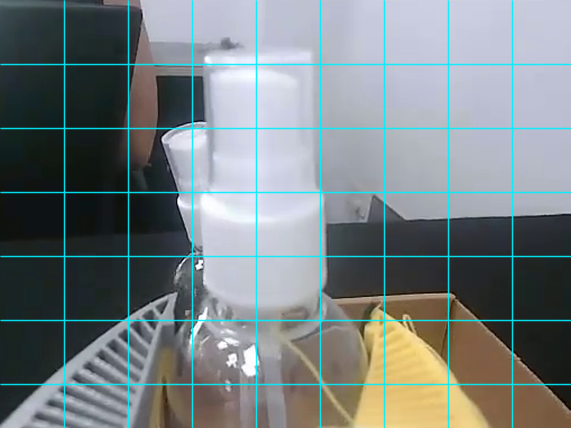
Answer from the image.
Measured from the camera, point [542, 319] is 0.368 meters away.
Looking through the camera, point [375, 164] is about 1.418 meters away.
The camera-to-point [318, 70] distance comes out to 1.695 meters.
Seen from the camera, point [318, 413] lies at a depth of 0.100 meters.
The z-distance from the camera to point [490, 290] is 0.396 meters.
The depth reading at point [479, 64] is 1.025 meters.
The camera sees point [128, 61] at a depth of 0.540 meters.
